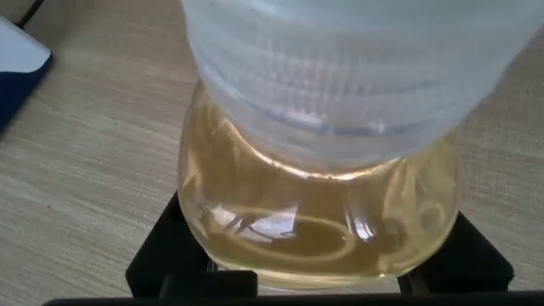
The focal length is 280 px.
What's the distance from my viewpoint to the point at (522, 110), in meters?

0.207 m.

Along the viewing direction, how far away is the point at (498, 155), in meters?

0.197 m.

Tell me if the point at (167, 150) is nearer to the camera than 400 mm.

Yep.

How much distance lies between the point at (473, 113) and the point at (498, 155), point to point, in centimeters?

3.5 cm.

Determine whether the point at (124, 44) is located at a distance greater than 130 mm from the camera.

Yep.

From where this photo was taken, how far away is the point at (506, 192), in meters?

0.188 m.

